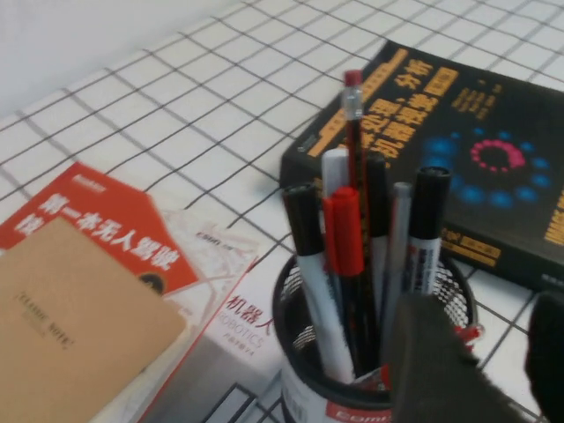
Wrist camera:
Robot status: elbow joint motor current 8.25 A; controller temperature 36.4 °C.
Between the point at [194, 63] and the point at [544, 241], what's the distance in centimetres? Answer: approximately 37.5cm
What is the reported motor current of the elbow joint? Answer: 8.25 A
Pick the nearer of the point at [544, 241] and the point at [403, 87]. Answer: the point at [544, 241]
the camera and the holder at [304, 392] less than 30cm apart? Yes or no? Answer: yes
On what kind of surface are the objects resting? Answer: A white surface with dark grid lines
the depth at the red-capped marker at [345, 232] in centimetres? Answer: approximately 22.9cm
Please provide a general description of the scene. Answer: A dark, round-rimmed holder contains several markers and a pencil. To its left are a plain brown notebook and printed items with red and white covers, and behind it lies a black and orange item with Chinese text. Blurry black gripper fingers appear at the lower right.
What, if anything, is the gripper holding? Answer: The gripper does not appear to be holding anything.
